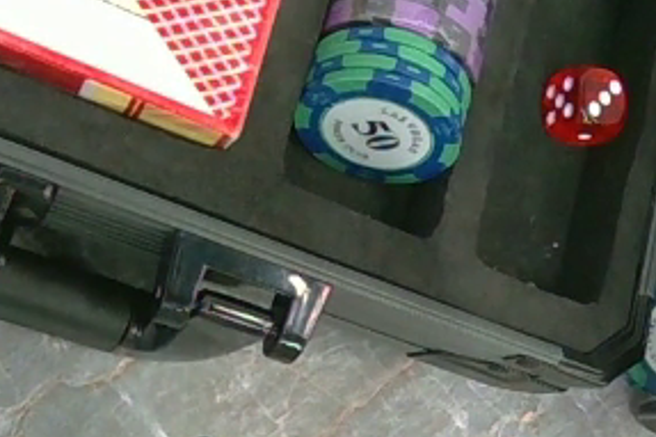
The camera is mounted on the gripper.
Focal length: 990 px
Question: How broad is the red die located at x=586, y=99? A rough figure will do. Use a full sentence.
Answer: For the red die located at x=586, y=99, the width is 23 millimetres.

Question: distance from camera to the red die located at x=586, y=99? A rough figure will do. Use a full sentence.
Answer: The z-distance from the camera to the red die located at x=586, y=99 is 270 millimetres.

